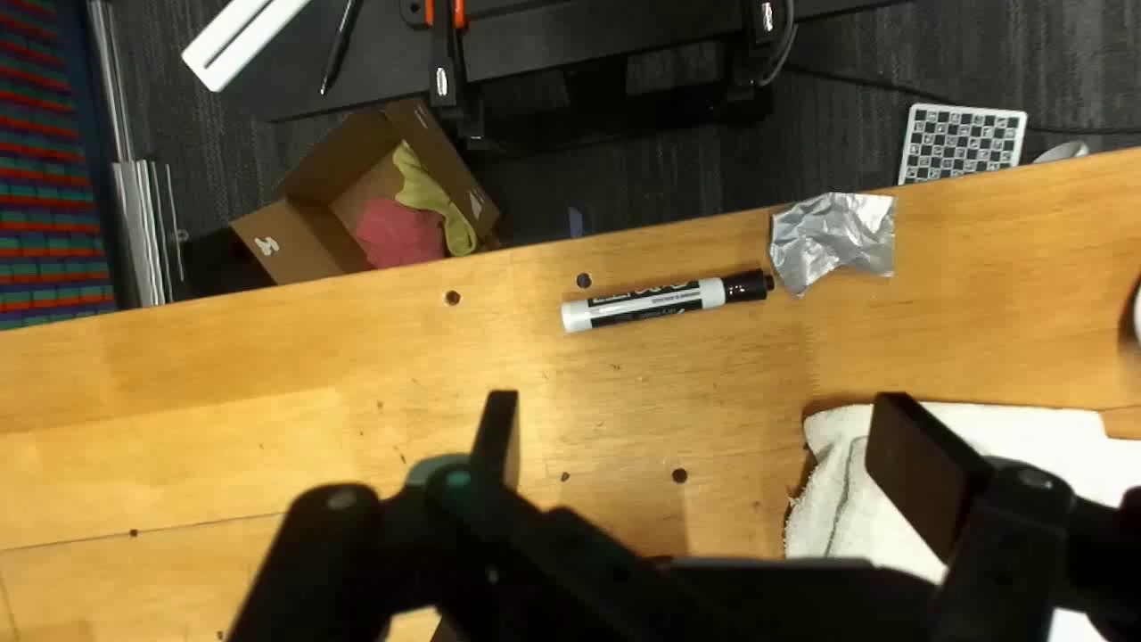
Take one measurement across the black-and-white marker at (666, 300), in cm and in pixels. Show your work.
Physical size ~ 12.0 cm
Opposite edges: (562, 318), (773, 282)
Size in the image = sqrt((773 - 562)**2 + (318 - 282)**2) = 214 px
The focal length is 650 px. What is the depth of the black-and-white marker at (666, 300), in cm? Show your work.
Distance = focal length * physical size / size in the image = 650 * 12.0 / 214 = 36.4 cm
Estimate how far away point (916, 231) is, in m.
0.370
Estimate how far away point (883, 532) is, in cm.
37.3
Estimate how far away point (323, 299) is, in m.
0.400
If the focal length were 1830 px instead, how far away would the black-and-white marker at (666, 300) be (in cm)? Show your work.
Distance = focal length * physical size / size in the image = 1830 * 12.0 / 214 = 102.6 cm
